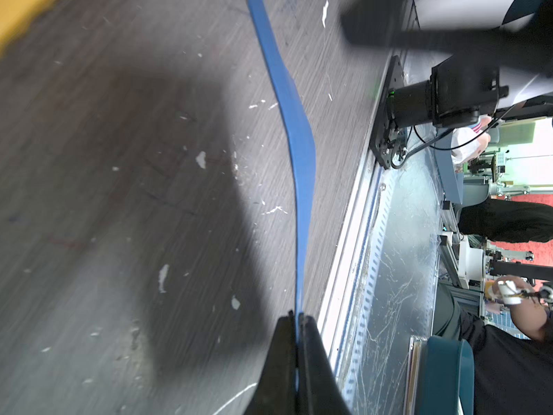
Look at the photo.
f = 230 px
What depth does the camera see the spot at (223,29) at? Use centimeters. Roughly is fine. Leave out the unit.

17

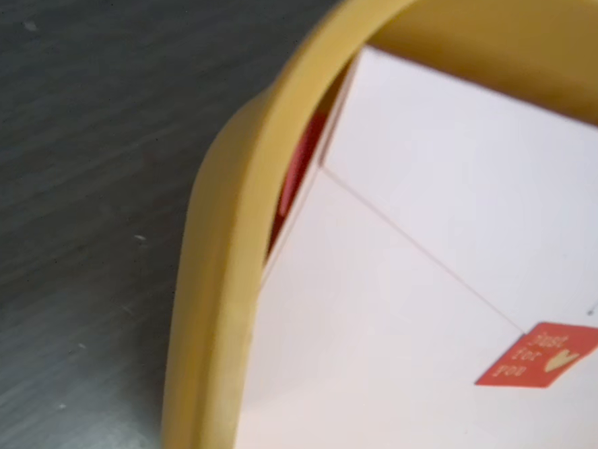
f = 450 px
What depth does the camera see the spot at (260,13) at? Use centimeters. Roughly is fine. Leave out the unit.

17

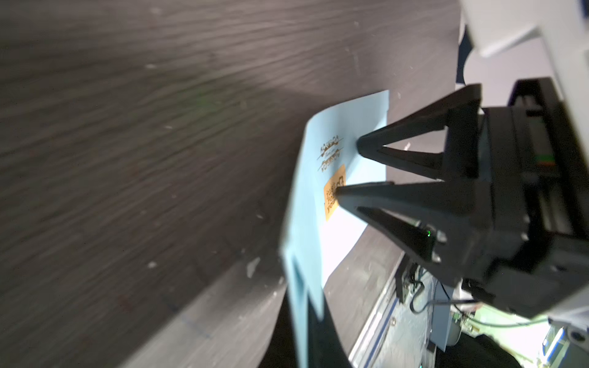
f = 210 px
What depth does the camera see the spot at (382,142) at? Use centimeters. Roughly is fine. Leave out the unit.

14

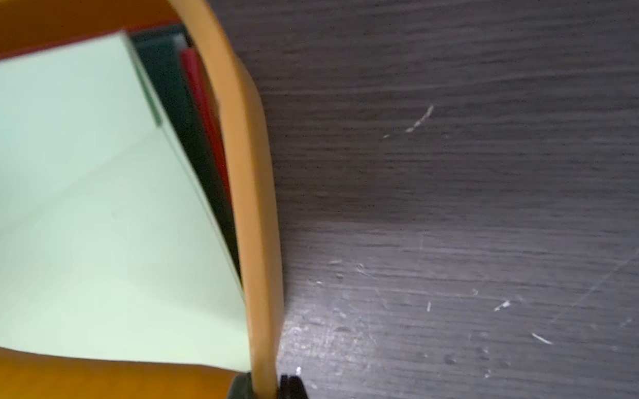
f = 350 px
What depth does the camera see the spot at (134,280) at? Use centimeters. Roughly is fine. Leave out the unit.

10

